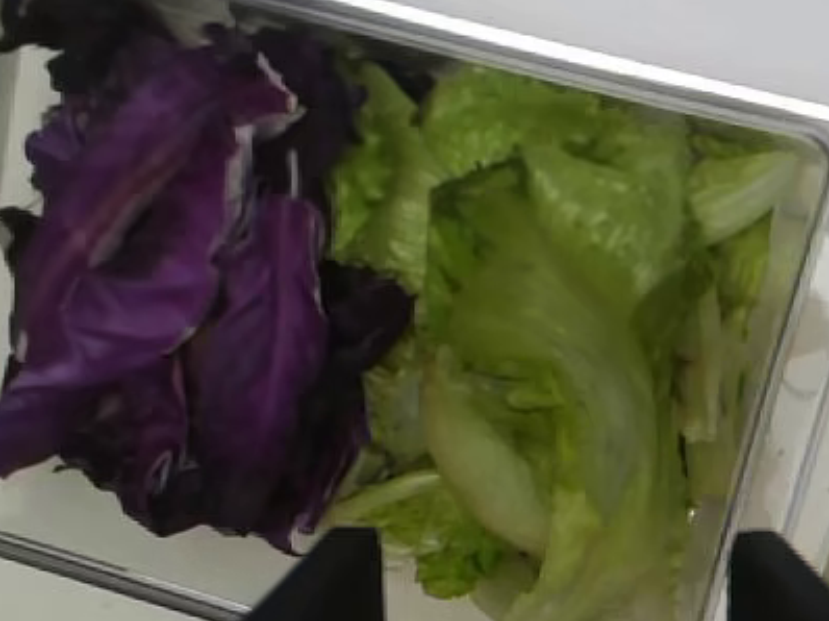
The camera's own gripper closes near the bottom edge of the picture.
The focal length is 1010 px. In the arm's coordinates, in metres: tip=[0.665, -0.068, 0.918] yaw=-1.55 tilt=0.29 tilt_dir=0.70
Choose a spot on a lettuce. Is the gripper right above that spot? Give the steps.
Lettuce: at (555, 319)
Spot straight below the gripper: (636, 416)
Offset right in the image ≈ -0.017 m
Offset up in the image ≈ 0.020 m
Image right, in the arm's axes = (cos(yaw), sin(yaw)) = (cos(-1.55), sin(-1.55)) = (0.021, -1.000)
Image up, in the arm's axes = (-sin(yaw), cos(yaw)) = (1.000, 0.021)
Move = offset right × image right + offset up × image up = -0.017 × (0.021, -1.000) + 0.020 × (1.000, 0.021) = (0.020, 0.017) m
Goal = tip + move = (0.665, -0.068) + (0.020, 0.017) = (0.685, -0.051) m
Distance to move = √(0.020² + 0.017²) = 0.026 m
Lined up (within 0.02 m)? 0.026 ≥ 0.02, so no
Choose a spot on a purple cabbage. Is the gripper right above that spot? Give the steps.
Purple cabbage: at (159, 319)
Spot straight below the gripper: (636, 416)
Offset right in the image ≈ -0.113 m
Offset up in the image ≈ 0.015 m
Image right, in the arm's axes = (cos(yaw), sin(yaw)) = (cos(-1.55), sin(-1.55)) = (0.021, -1.000)
Image up, in the arm's axes = (-sin(yaw), cos(yaw)) = (1.000, 0.021)
Move = offset right × image right + offset up × image up = -0.113 × (0.021, -1.000) + 0.015 × (1.000, 0.021) = (0.013, 0.113) m
Goal = tip + move = (0.665, -0.068) + (0.013, 0.113) = (0.678, 0.045) m
Distance to move = √(0.013² + 0.113²) = 0.114 m
Lined up (within 0.02 m)? 0.114 ≥ 0.02, so no
